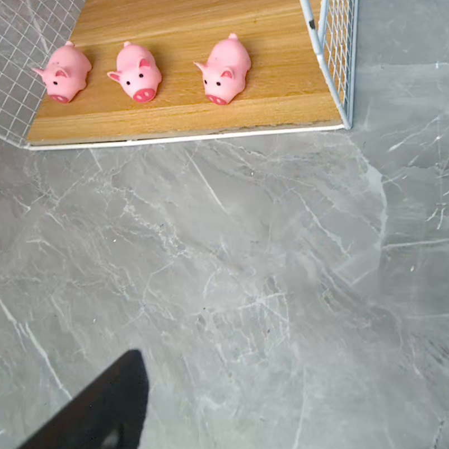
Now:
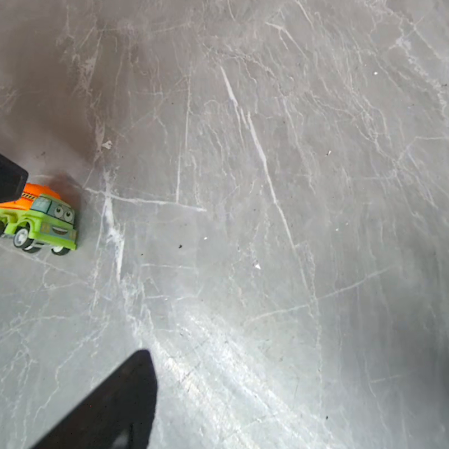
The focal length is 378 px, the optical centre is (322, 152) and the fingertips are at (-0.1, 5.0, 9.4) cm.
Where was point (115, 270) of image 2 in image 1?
out of view
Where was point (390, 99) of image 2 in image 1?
[128, 255]
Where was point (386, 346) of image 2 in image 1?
out of view
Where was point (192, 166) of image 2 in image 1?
out of view
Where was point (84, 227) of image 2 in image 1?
out of view
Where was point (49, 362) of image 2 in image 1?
out of view
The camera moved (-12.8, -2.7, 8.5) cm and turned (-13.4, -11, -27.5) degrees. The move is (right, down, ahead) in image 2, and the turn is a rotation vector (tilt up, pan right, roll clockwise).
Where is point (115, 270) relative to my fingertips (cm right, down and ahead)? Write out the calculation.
Same point in image 1: out of view, so can't triangulate
Estimated depth ~ 22.3 cm
Right of the camera ~ -12.2 cm
Down from the camera ~ 6.5 cm
Offset = (right, down, depth) - fingertips = (-12.2, 6.5, 22.3) - (-0.1, 5.0, 9.4) = (-12.1, 1.5, 12.9) cm
Between the fingers? no
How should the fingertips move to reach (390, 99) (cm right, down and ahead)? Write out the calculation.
Same point in image 1: (128, 255)
Lens distortion: small
With the camera's turn undone = (128, 255) rotated by (13.4, 11, 27.5) degrees = (209, 88)
Disparity in x = 209 - 390 = -181 px
Pixels from centre = 209 - 322 = -113 px
Depth = (focal length * move right - pixels from centre * move ahead) / disparity = (378 * (-12.8) - (-113) * 8.5) / (-181) = (-4838.4 - (-960.5)) / (-181) = -3877.9 / (-181) = 21.4 cm
Right of the camera ~ 3.9 cm
Down from the camera ~ -2.8 cm
Offset = (right, down, depth) - fingertips = (3.9, -2.8, 21.4) - (-0.1, 5.0, 9.4) = (4.0, -7.8, 12.0) cm
Between the fingers? no
